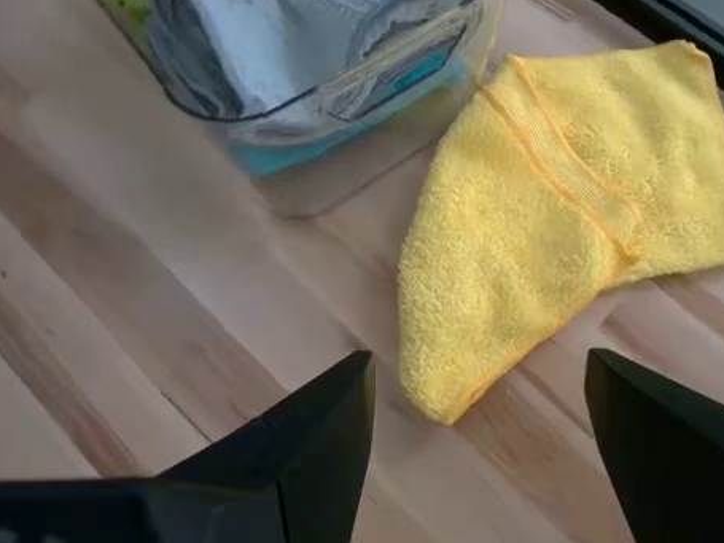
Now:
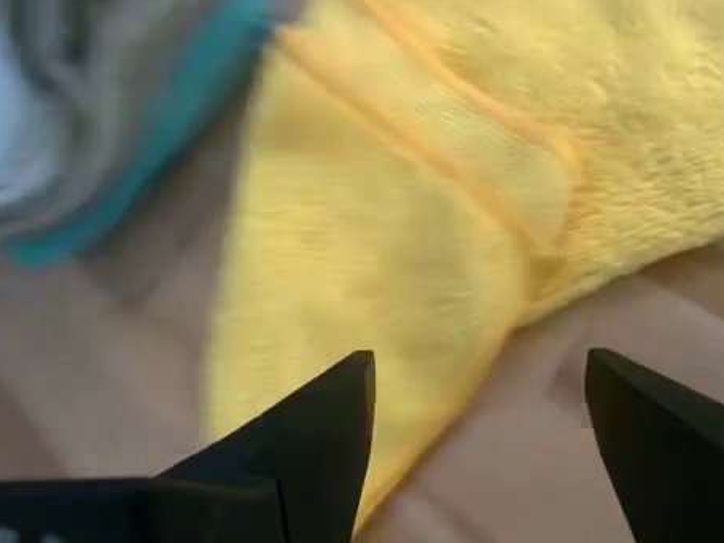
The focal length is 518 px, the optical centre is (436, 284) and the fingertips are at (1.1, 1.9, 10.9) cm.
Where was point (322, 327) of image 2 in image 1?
[487, 264]
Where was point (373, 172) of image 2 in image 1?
[527, 188]
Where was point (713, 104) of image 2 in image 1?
[698, 210]
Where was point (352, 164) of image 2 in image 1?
[515, 179]
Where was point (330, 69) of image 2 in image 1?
[513, 120]
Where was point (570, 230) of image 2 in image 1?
[632, 248]
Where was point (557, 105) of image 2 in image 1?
[627, 187]
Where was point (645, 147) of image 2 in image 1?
[666, 220]
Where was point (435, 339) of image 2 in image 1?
[564, 284]
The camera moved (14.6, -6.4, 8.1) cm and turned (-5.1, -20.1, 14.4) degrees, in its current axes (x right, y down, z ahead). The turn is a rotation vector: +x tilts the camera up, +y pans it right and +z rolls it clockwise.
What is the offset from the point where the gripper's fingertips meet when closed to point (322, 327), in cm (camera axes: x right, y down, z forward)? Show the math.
Same point in image 1: (487, 264)
Lens distortion: small
Corrected for the turn = (487, 264) rotated by (5.1, 20.1, -14.4) degrees = (671, 175)
Disparity in x = 671 - 322 = 349 px
Pixels from centre = 671 - 436 = 235 px
Depth = (focal length × move right - pixels from centre × move ahead) / disparity = (518 × 14.6 - 235 × 8.1) / 349 = (7562.8 - 1903.5) / 349 = 5659.3 / 349 = 16.2 cm
Right of the camera = (x - centre x) × depth / focal length = (322 - 436) × 16.2 / 518 = -3.6 cm
Down from the camera = (y - centre y) × depth / focal length = (327 - 284) × 16.2 / 518 = 1.3 cm
Offset = (right, down, depth) - fingertips = (-3.6, 1.3, 16.2) - (1.1, 1.9, 10.9) = (-4.7, -0.6, 5.3) cm
Between the fingers? no
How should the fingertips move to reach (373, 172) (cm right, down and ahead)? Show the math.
Same point in image 1: (527, 188)
Lens distortion: small
Corrected for the turn = (527, 188) rotated by (5.1, 20.1, -14.4) degrees = (699, 76)
Disparity in x = 699 - 373 = 326 px
Pixels from centre = 699 - 436 = 263 px
Depth = (focal length × move right - pixels from centre × move ahead) / disparity = (518 × 14.6 - 263 × 8.1) / 326 = (7562.8 - 2130.3) / 326 = 5432.5 / 326 = 16.7 cm
Right of the camera = (x - centre x) × depth / focal length = (373 - 436) × 16.7 / 518 = -2.0 cm
Down from the camera = (y - centre y) × depth / focal length = (172 - 284) × 16.7 / 518 = -3.6 cm
Offset = (right, down, depth) - fingertips = (-2.0, -3.6, 16.7) - (1.1, 1.9, 10.9) = (-3.1, -5.5, 5.8) cm
Between the fingers? no
